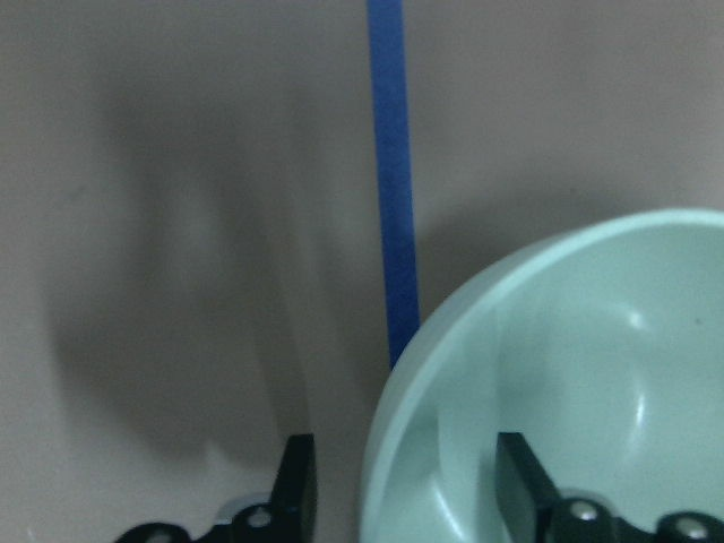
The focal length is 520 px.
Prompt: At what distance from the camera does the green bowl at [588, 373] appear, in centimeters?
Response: Somewhere near 16.1 centimeters.

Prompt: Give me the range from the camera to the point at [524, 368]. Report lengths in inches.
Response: About 6.2 inches.

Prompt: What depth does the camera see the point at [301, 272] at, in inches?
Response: Estimated at 5.8 inches.

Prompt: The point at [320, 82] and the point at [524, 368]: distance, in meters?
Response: Approximately 0.102 meters.

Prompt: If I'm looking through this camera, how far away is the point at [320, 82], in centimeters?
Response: 14.2 centimeters.

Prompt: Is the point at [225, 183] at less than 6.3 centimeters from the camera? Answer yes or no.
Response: No.

